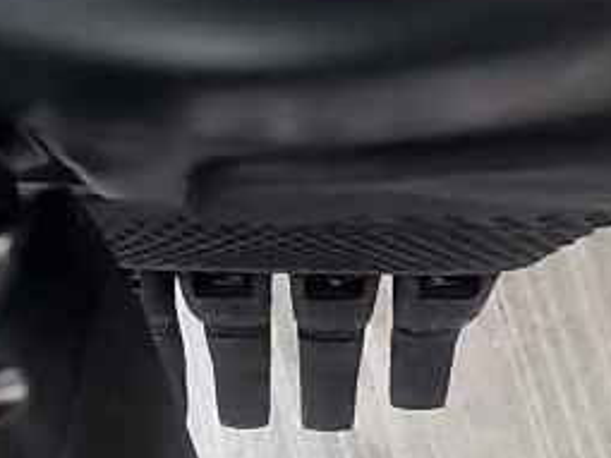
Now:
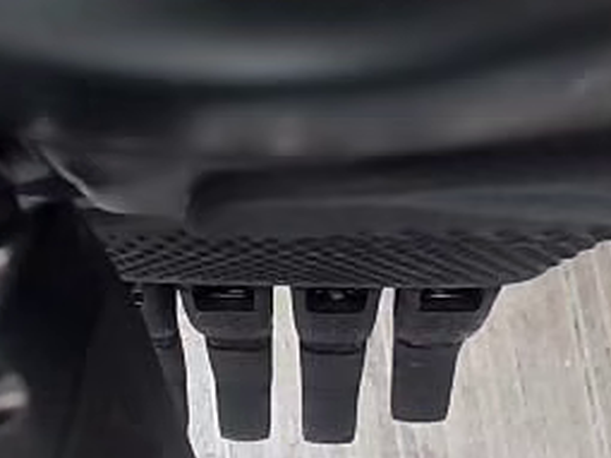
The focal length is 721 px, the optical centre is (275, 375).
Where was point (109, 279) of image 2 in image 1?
on the gripper
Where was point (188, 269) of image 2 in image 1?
on the gripper
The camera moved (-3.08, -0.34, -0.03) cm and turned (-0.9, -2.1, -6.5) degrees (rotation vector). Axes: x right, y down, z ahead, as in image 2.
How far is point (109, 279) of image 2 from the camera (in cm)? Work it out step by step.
Same point in image 1: it moves with the camera, so can't triangulate
Estimated depth ≈ 6.0 cm
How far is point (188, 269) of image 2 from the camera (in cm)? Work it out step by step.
Same point in image 1: it moves with the camera, so can't triangulate
Estimated depth ≈ 9.6 cm
